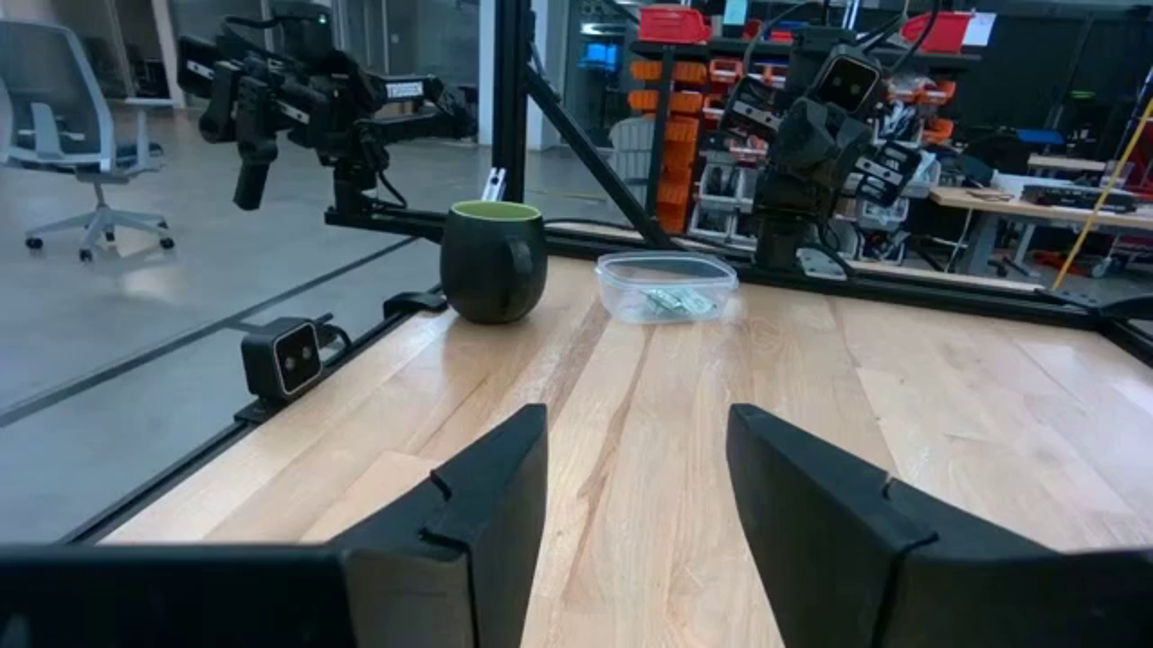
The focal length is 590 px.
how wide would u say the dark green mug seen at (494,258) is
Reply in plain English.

A gripper closing on the dark green mug seen at (494,258) needs an opening of about 9.8 cm.

